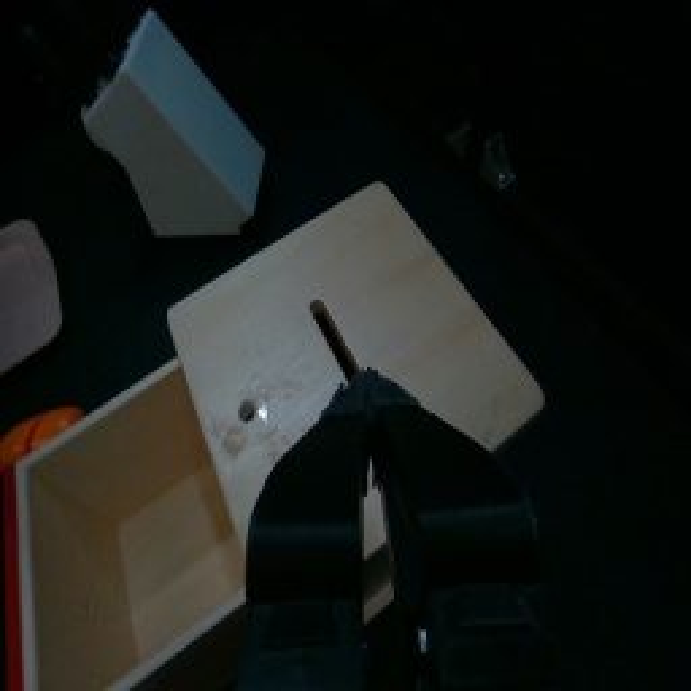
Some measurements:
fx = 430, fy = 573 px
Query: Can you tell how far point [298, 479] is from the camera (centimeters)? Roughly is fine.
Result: ~8 cm
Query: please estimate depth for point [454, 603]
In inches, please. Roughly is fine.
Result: ~3 in
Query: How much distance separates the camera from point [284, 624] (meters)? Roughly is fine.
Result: ~0.07 m
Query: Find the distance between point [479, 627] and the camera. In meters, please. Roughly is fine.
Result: ~0.07 m
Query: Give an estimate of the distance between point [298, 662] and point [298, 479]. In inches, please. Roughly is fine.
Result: ~1 in
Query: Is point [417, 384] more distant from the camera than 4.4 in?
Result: yes
